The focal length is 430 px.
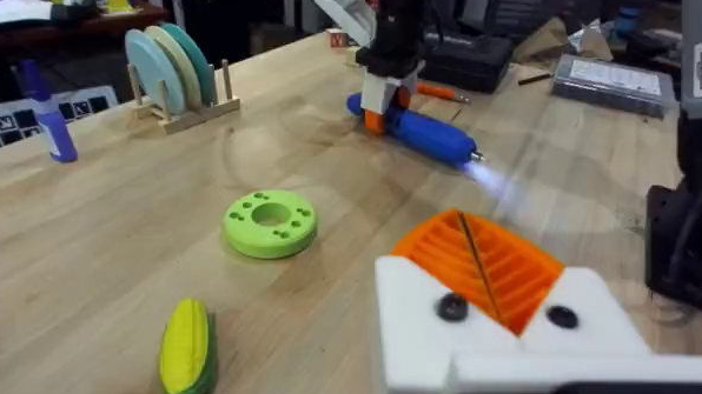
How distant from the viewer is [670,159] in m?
0.612

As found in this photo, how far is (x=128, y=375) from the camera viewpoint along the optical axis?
0.299m

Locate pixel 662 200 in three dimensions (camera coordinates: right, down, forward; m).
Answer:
(0.358, 0.004, 0.487)

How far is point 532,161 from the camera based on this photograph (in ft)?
1.904

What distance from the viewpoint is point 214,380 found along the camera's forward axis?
30.0 centimetres

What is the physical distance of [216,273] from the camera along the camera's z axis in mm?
382

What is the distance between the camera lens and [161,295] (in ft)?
1.173

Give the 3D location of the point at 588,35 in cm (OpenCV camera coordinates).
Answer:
(85.6, -58.2, 154.1)

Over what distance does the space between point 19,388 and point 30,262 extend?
12.9 cm

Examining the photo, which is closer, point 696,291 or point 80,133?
point 696,291

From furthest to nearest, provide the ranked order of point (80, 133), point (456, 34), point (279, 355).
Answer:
1. point (456, 34)
2. point (80, 133)
3. point (279, 355)

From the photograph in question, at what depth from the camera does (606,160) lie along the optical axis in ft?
1.958

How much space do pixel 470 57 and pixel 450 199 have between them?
0.369m

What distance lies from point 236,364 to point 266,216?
164 millimetres

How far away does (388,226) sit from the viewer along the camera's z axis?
0.448 meters

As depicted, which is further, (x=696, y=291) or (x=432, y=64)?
(x=432, y=64)

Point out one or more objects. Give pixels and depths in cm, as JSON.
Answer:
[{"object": "yellow corn vegetable", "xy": [186, 347], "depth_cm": 28.7}]

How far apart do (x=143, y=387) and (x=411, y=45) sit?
444mm
